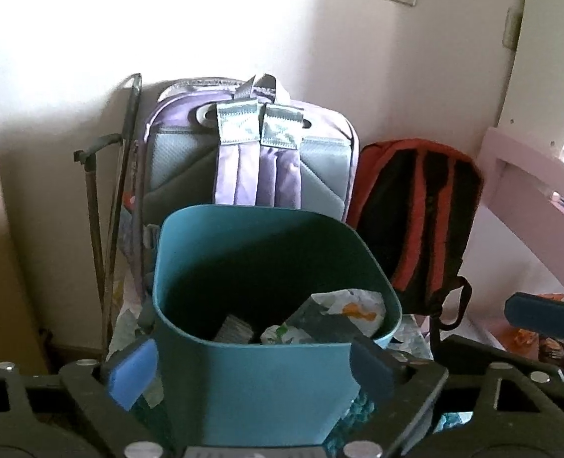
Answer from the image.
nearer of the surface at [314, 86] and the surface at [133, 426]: The surface at [133, 426]
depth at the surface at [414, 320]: 74 cm
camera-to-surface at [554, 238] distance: 50 cm
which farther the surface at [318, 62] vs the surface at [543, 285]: The surface at [543, 285]
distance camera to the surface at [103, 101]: 58 cm
